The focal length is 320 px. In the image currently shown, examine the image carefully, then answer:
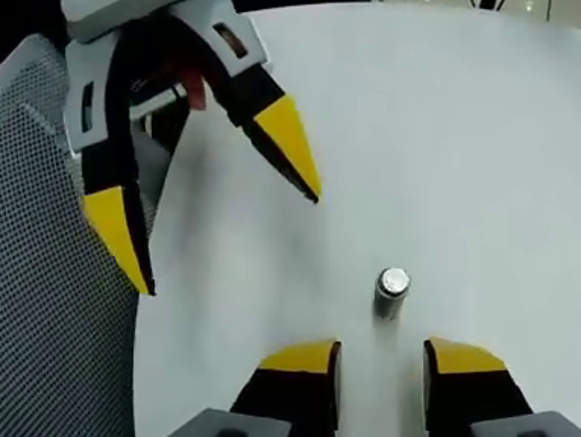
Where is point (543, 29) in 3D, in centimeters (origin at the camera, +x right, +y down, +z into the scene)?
(33.6, -27.1, 28.6)

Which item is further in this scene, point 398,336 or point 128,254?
point 398,336

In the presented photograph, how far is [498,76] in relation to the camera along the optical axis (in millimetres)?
255

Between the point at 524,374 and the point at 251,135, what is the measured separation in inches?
8.04

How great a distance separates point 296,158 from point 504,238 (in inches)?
5.95

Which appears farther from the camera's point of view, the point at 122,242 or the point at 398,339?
the point at 398,339

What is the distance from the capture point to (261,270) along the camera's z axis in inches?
8.22

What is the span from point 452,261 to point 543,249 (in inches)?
2.80

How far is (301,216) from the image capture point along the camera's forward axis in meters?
0.222

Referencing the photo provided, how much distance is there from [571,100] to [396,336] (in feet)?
0.996

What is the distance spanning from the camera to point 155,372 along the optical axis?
190 millimetres

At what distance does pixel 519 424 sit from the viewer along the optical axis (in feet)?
0.137

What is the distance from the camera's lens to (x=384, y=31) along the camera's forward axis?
317 millimetres

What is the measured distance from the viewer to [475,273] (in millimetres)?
176

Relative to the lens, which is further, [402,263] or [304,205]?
[304,205]

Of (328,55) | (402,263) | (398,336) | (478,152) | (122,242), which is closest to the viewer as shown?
(122,242)

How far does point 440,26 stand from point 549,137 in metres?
0.199

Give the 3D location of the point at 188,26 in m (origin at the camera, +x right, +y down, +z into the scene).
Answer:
(-0.056, -0.091, 0.133)

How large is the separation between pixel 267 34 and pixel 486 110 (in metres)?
0.273

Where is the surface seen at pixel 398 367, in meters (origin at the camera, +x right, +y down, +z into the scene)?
(0.057, 0.086, 0.161)

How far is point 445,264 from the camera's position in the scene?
18.4cm

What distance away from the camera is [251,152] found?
0.260 m

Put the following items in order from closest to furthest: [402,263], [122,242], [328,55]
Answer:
[122,242] < [402,263] < [328,55]
